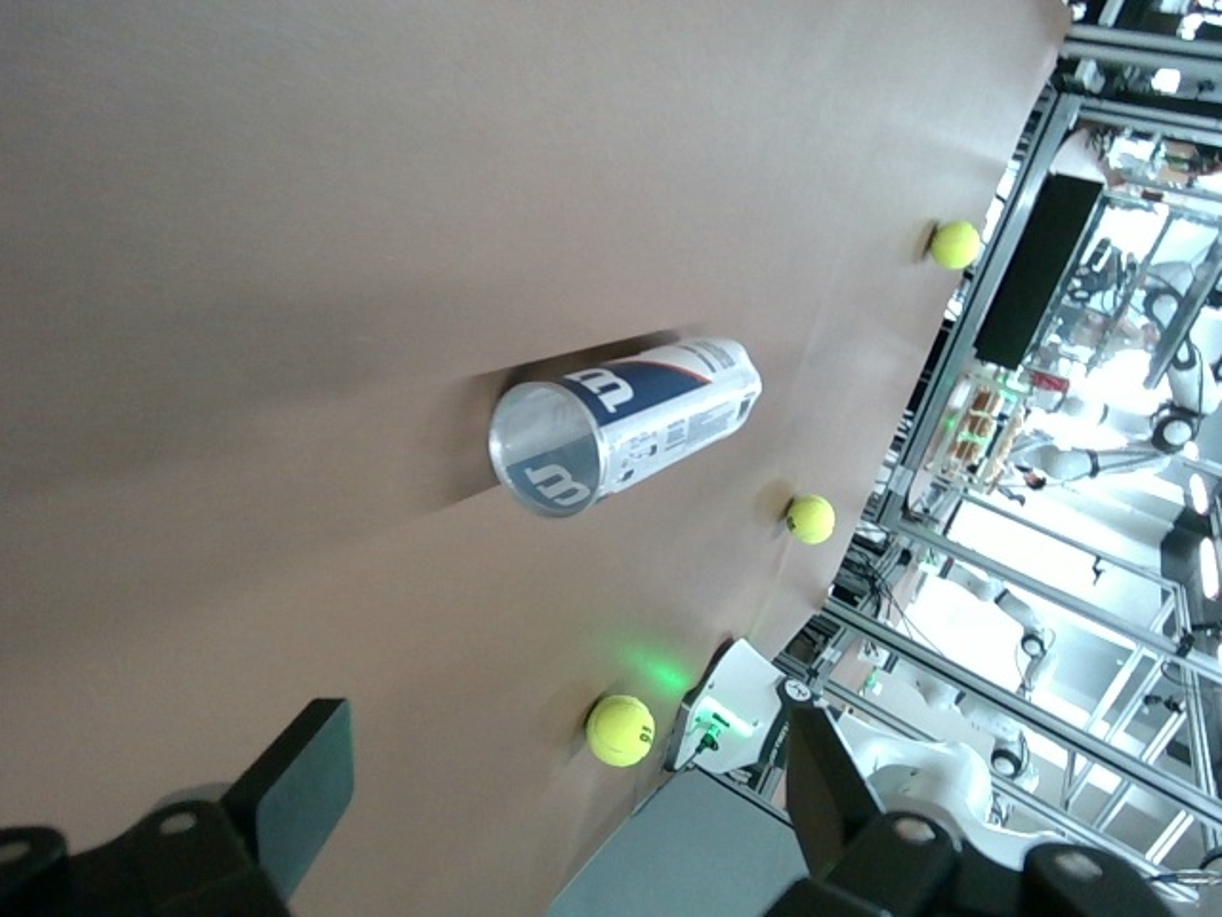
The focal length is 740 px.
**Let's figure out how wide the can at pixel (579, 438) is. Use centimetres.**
Close to 7 cm.

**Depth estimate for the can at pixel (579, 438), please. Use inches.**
The depth is 16 in.

